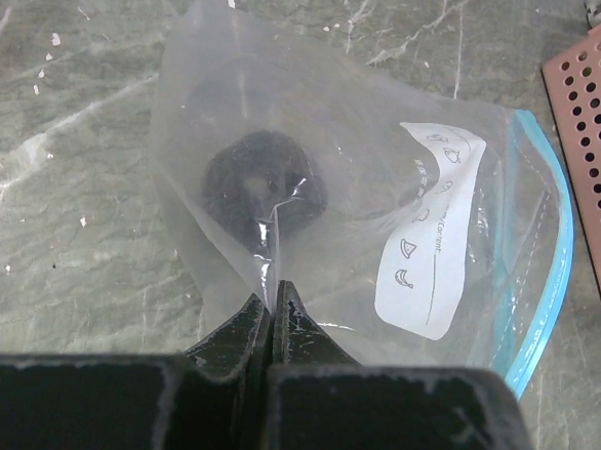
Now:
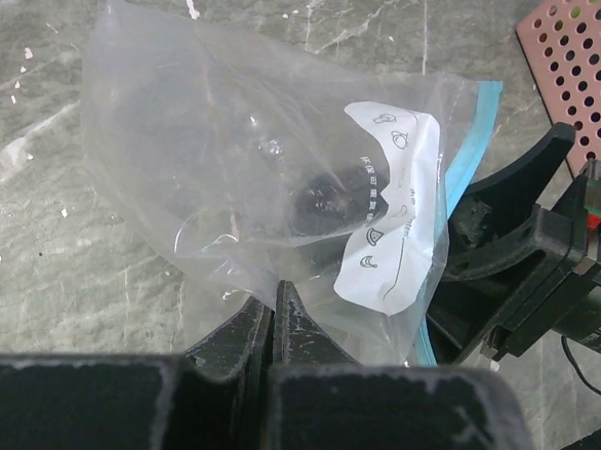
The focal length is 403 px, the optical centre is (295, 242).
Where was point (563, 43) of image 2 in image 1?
[589, 90]
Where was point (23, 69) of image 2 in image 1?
[48, 56]
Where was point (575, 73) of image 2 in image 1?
[598, 121]
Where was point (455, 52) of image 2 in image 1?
[485, 85]
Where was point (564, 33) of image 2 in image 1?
[591, 80]
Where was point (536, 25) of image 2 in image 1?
[564, 67]
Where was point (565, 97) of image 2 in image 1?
[584, 143]
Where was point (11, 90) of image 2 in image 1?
[34, 79]
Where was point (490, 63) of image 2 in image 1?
[516, 99]
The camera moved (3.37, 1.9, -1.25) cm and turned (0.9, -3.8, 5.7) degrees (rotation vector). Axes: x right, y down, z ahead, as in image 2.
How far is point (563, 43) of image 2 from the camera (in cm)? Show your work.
Match in image 1: (589, 90)
Lens distortion: small
Corrected for the turn = (589, 90) rotated by (-0.9, 3.8, -5.7) degrees = (612, 59)
Shift in x = 612 − 563 = 49 px
Pixels from centre = 612 − 295 = 317 px
Depth = (focal length × move right − pixels from centre × move ahead) / shift = (403 × 3.37 − 317 × (-1.25)) / 49 = (1358.11 − (-396.25)) / 49 = 1754.36 / 49 = 35.8 cm
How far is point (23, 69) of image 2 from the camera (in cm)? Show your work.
Match in image 1: (48, 56)
Lens distortion: small
Corrected for the turn = (48, 56) rotated by (-0.9, 3.8, -5.7) degrees = (69, 93)
Shift in x = 69 − 23 = 46 px
Pixels from centre = 69 − 295 = -226 px
Depth = (focal length × move right − pixels from centre × move ahead) / shift = (403 × 3.37 − (-226) × (-1.25)) / 46 = (1358.11 − 282.5) / 46 = 1075.61 / 46 = 23.4 cm
